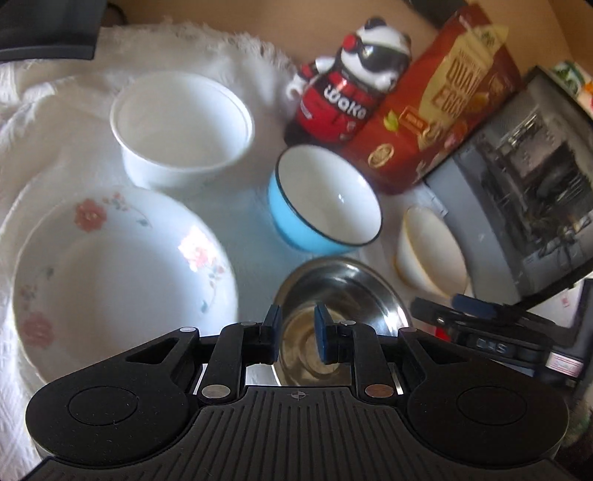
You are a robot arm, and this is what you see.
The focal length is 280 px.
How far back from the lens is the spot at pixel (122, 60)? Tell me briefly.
24.6 centimeters, roughly.
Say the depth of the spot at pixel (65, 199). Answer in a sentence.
It's 19.7 centimeters away.
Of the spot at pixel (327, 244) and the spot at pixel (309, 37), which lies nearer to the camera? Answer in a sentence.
The nearer one is the spot at pixel (327, 244).
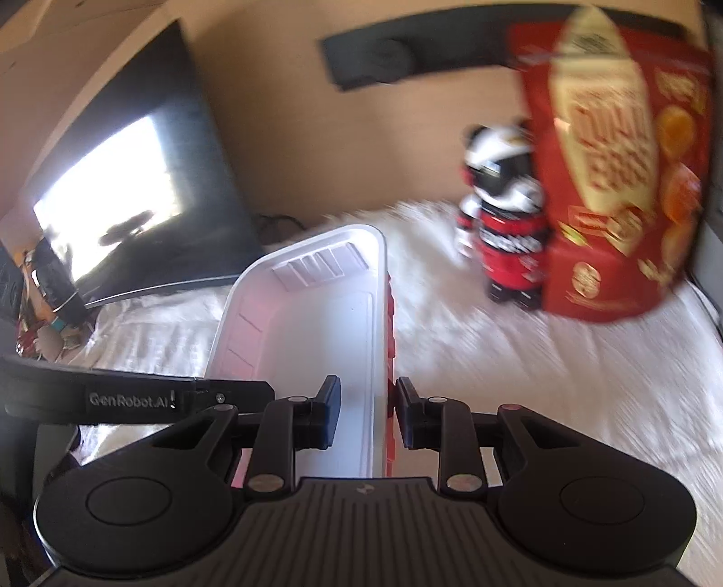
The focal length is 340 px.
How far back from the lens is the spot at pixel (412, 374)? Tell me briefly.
40.3 centimeters, roughly.
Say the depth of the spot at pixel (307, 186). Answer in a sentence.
It's 52.3 centimeters away.
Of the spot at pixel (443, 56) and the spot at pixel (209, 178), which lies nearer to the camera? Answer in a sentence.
The nearer one is the spot at pixel (443, 56).
